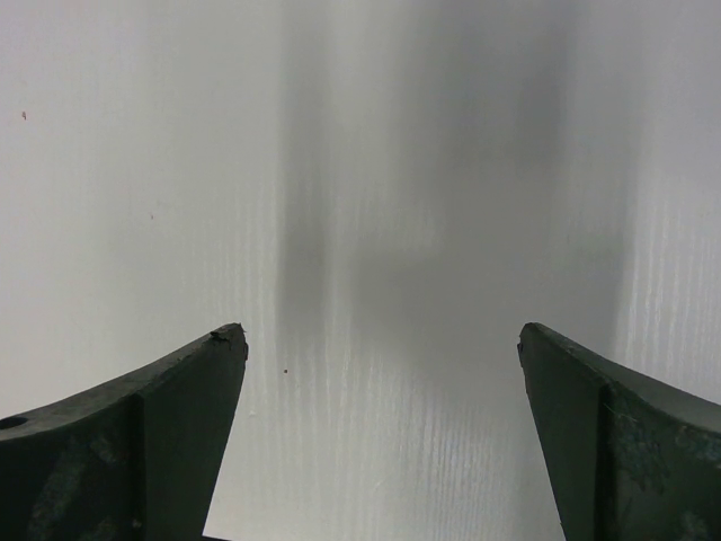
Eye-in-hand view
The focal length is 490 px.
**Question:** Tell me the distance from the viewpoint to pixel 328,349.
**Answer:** 8.8 inches.

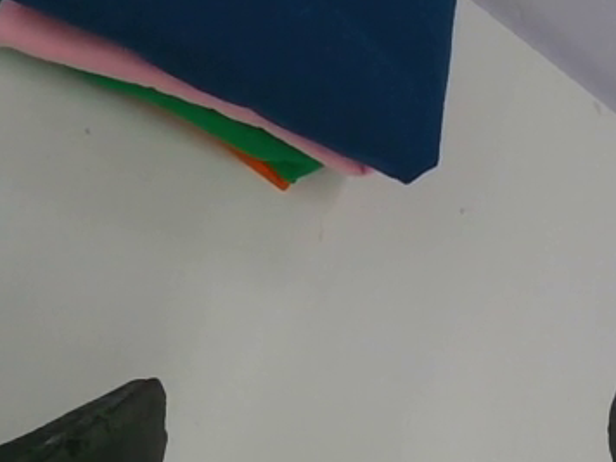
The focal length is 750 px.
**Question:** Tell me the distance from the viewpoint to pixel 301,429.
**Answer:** 14.9 inches.

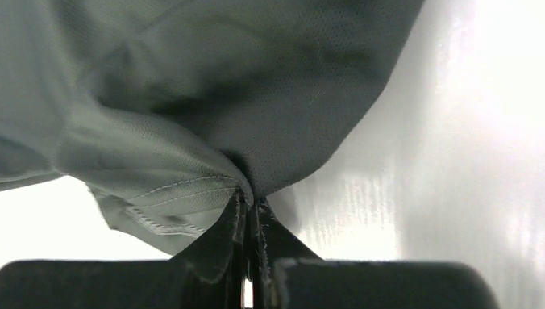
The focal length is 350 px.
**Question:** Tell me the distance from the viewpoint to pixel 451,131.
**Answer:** 5.5 inches.

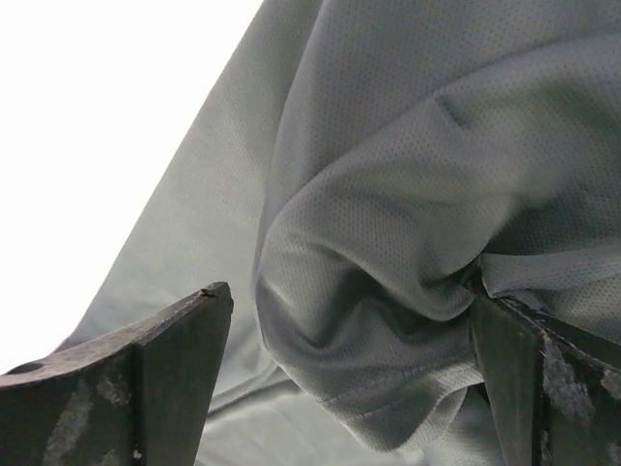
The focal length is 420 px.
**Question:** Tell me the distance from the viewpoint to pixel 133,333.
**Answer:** 3.9 inches.

